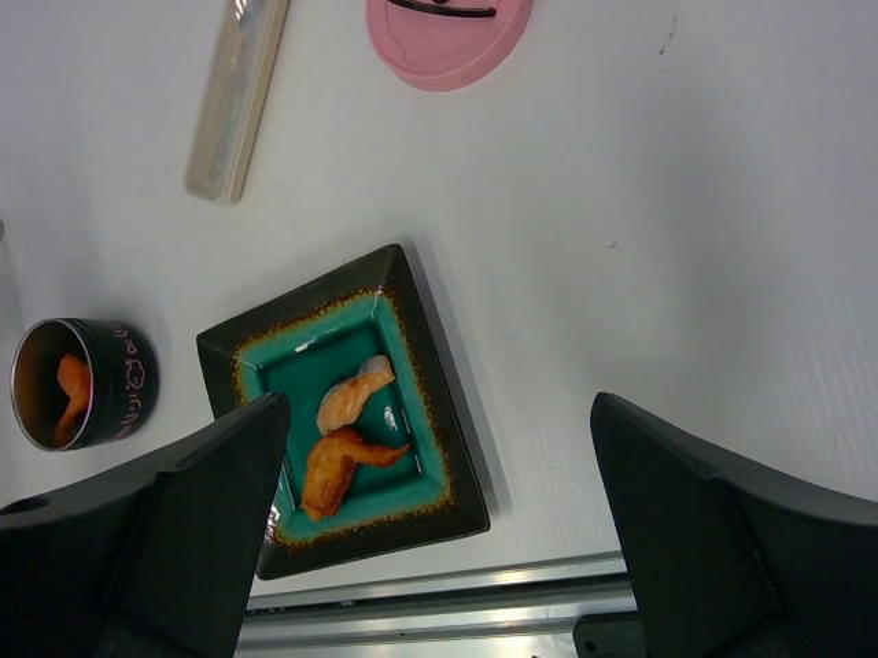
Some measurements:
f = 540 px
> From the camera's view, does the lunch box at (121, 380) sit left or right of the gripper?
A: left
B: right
A
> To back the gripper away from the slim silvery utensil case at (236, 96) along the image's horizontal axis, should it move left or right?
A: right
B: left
A
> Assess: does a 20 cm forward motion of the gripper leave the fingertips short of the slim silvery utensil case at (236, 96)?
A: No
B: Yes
B
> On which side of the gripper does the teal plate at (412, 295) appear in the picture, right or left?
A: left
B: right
A
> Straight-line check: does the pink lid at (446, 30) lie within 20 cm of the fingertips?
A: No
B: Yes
A
